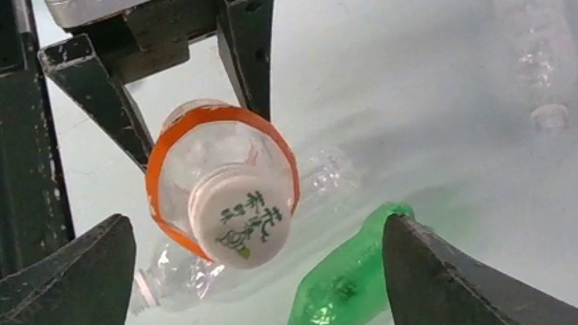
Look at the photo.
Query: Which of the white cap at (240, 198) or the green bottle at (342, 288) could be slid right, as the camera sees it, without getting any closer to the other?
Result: the green bottle
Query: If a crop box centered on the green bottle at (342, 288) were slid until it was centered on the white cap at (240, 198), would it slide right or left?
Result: left
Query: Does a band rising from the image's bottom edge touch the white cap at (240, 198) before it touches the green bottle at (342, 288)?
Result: no
